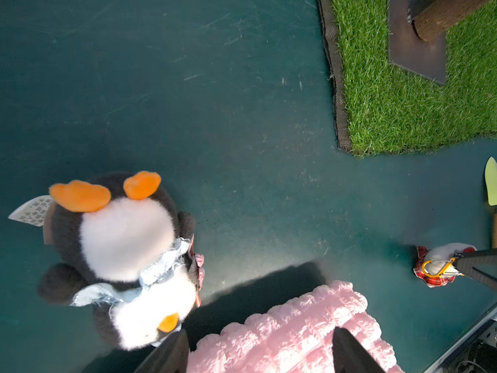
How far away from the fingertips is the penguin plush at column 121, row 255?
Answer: about 8.4 cm
